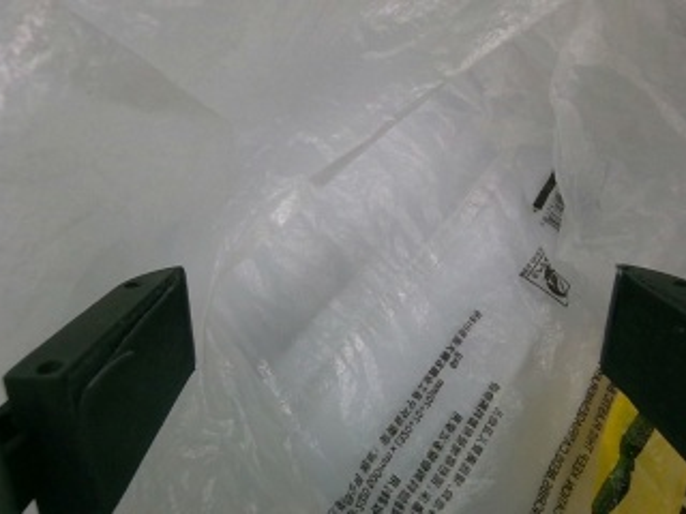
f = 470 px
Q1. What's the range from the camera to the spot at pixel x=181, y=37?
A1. Roughly 21.1 cm.

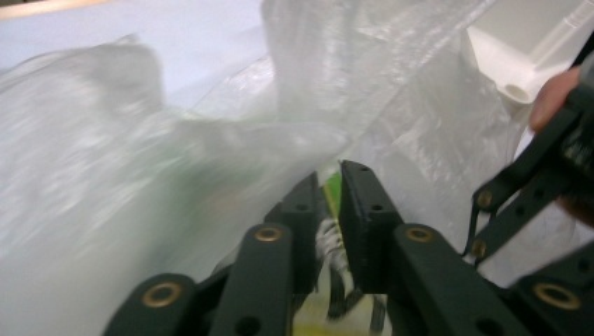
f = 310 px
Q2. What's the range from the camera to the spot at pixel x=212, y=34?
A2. Roughly 30.4 cm.

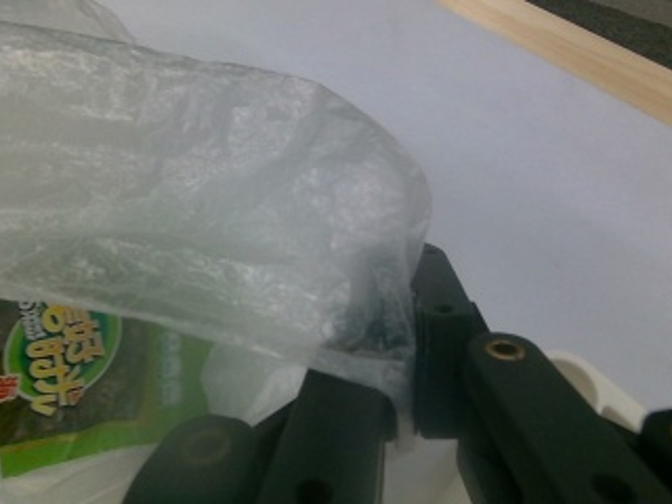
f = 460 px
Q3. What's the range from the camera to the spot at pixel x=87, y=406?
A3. Roughly 18.3 cm.

